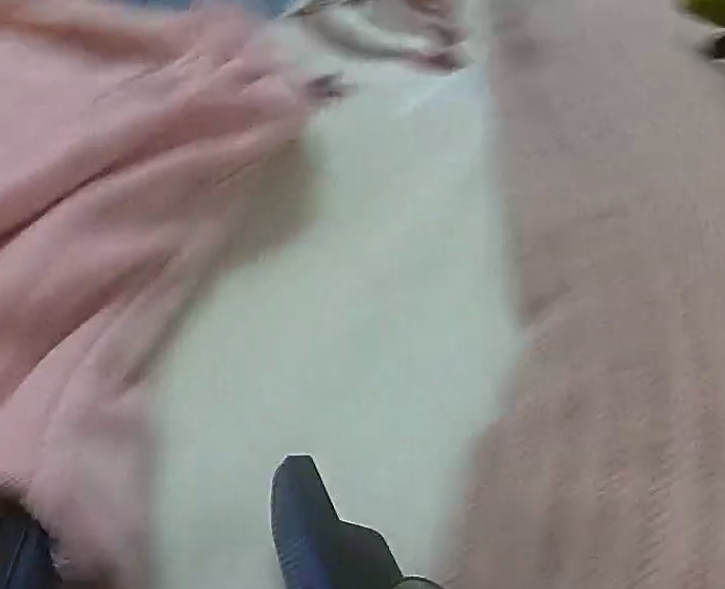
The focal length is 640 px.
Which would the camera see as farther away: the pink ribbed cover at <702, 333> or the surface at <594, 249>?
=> the surface at <594, 249>
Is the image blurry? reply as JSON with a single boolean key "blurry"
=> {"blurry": true}
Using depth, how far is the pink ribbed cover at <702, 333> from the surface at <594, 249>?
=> Around 5.3 centimetres.
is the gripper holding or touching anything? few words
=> Nothing visibly held
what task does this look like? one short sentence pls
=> It looks like handling or arranging fabric, maybe making a bed, though the blur makes it hard to be sure.
